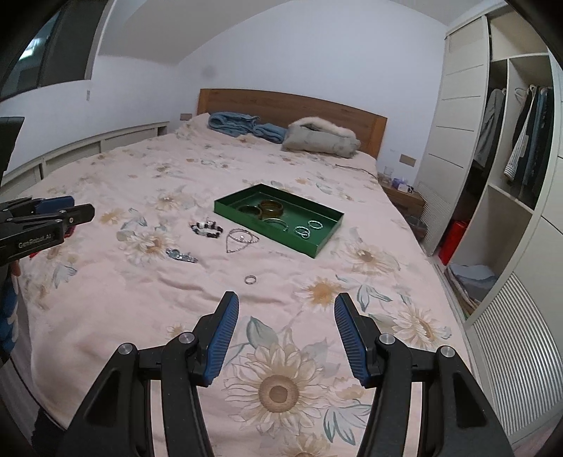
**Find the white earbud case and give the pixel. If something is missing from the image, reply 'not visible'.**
not visible

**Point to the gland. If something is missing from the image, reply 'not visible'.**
not visible

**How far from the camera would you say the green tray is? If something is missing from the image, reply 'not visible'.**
~633 mm.

